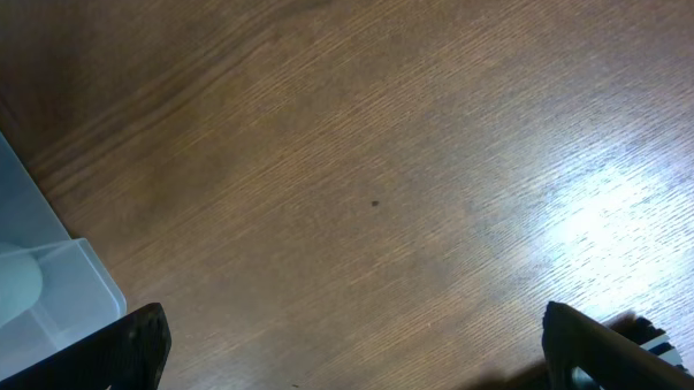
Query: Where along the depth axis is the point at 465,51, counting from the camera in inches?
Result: about 10 in
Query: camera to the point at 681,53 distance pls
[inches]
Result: about 10 in
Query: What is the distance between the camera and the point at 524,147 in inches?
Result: about 10 in
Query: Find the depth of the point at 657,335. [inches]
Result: about 11 in
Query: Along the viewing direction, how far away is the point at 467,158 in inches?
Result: about 11 in
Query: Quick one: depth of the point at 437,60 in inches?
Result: about 10 in
